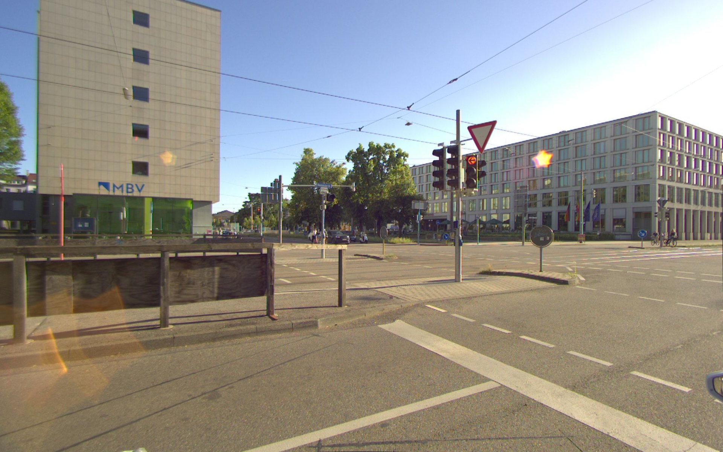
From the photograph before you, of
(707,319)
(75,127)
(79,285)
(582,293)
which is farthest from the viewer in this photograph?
(75,127)

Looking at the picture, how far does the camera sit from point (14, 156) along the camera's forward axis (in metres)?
27.6

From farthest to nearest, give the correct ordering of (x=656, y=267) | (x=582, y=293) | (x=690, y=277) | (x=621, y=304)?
(x=656, y=267)
(x=690, y=277)
(x=582, y=293)
(x=621, y=304)

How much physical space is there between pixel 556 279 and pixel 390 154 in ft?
192

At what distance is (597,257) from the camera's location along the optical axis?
18.1m

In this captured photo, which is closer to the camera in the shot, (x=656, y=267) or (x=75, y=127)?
(x=656, y=267)

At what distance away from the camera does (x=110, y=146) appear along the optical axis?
33.0m

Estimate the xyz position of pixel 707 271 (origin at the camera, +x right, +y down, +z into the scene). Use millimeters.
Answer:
(11636, 1388, 12576)

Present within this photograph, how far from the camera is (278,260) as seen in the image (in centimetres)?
1532

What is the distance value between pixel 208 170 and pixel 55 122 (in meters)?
12.2

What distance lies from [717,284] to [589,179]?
78.4 m

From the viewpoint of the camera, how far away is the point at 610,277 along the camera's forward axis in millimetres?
10724

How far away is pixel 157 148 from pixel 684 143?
94.6m

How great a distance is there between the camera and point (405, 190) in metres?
56.5

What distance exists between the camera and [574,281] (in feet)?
32.3

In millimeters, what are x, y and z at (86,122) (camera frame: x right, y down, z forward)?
(-24073, -8805, 32095)

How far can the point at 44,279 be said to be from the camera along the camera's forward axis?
4310 millimetres

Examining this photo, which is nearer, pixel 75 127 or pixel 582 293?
pixel 582 293

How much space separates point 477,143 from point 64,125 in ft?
119

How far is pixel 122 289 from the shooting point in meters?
4.69

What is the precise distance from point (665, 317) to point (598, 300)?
1.38m

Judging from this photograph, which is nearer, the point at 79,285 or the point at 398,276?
the point at 79,285

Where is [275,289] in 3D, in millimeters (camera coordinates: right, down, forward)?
(-1878, 1237, 7824)
